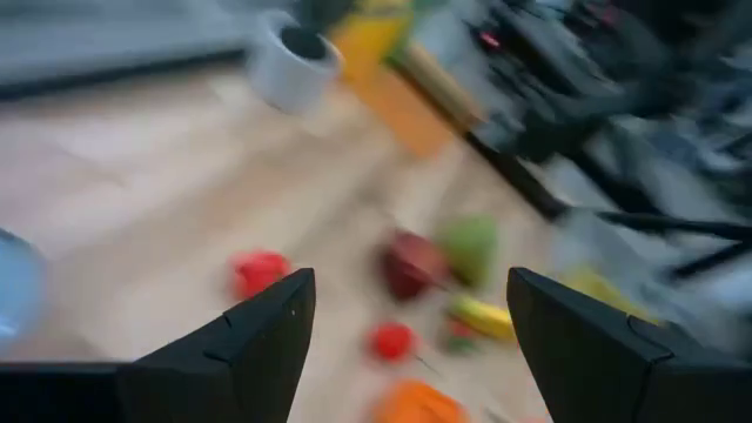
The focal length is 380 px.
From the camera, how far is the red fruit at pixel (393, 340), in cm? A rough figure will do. Roughly 35 cm.
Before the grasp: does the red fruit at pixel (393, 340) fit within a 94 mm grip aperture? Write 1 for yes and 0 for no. 1
